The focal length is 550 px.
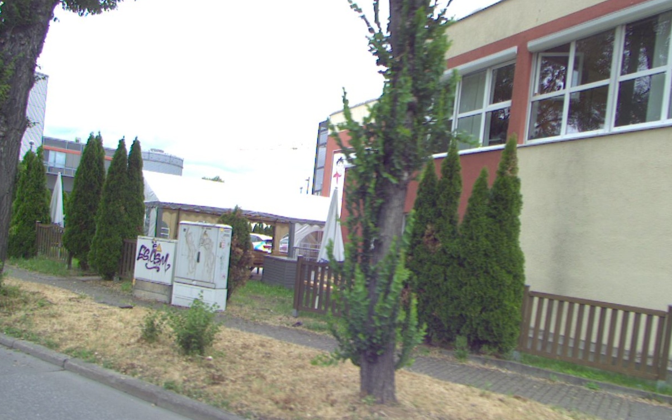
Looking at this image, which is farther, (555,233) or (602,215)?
(555,233)

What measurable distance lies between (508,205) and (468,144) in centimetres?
389

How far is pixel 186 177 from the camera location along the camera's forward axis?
18125 millimetres

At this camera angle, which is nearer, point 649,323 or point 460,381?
point 460,381

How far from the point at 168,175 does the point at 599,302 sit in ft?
45.2

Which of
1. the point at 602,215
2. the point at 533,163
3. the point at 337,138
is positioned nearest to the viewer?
the point at 337,138

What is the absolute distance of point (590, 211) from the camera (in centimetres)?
983

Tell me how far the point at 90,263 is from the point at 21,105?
5254 mm

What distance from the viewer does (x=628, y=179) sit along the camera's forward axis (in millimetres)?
9315

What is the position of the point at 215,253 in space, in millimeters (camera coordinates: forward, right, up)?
(10266, -2246, -786)

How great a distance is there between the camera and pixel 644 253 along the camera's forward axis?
8.88m

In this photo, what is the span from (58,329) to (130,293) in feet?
16.8

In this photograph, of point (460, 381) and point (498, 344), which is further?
point (498, 344)

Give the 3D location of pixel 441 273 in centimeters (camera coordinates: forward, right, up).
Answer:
(843, 162, -94)

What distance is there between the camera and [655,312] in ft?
28.1

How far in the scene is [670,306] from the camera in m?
8.39

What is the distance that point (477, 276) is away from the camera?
27.3ft

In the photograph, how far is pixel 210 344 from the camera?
20.1 feet

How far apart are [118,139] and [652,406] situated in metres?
11.9

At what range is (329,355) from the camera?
7014 millimetres

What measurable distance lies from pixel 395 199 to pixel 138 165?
10.2m

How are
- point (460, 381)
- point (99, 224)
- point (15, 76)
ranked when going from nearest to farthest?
point (460, 381) → point (15, 76) → point (99, 224)

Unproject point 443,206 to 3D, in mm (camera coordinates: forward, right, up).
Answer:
(8700, 1683, 39)
